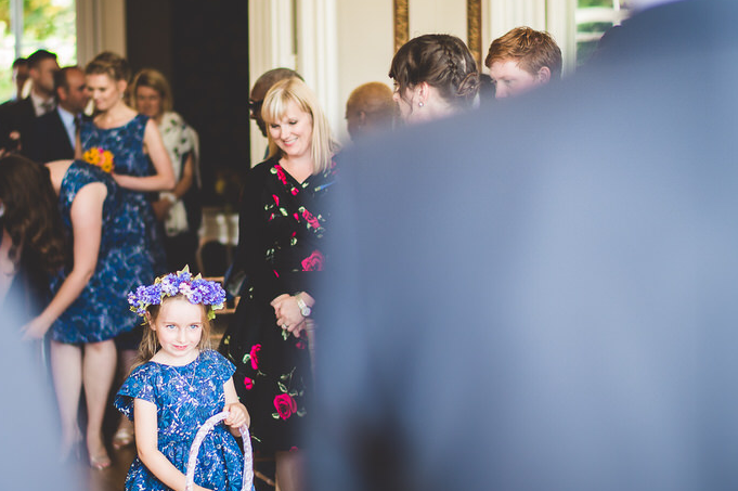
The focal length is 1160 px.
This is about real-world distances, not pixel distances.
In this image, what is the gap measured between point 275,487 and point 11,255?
1991 millimetres

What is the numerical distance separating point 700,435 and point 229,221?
1202 cm

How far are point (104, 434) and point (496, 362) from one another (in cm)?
607

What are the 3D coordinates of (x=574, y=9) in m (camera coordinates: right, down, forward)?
(1.19, -1.37, 6.78)

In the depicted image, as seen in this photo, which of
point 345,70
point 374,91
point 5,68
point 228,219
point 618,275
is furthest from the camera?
point 5,68

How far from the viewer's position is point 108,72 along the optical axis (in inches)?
228

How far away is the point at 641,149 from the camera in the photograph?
0.76 metres

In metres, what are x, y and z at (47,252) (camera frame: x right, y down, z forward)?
(-1.51, 0.03, 5.40)

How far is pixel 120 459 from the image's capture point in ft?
19.4

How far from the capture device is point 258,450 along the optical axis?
4056 mm

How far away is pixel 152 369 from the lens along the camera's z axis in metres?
3.34

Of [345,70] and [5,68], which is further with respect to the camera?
[5,68]

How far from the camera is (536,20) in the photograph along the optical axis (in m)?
6.62

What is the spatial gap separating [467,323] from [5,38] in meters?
15.3

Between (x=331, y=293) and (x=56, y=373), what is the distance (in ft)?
16.6

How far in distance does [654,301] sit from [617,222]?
6 cm

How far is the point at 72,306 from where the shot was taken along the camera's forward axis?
558 cm

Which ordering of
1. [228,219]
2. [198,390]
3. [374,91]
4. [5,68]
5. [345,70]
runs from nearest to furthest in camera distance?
1. [198,390]
2. [374,91]
3. [345,70]
4. [228,219]
5. [5,68]

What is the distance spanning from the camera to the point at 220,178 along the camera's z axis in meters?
13.5

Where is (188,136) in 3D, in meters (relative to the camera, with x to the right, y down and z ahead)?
(-1.19, -0.72, 7.63)

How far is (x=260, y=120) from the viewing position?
189 inches

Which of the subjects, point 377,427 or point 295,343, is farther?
point 295,343

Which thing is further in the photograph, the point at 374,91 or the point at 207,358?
the point at 374,91
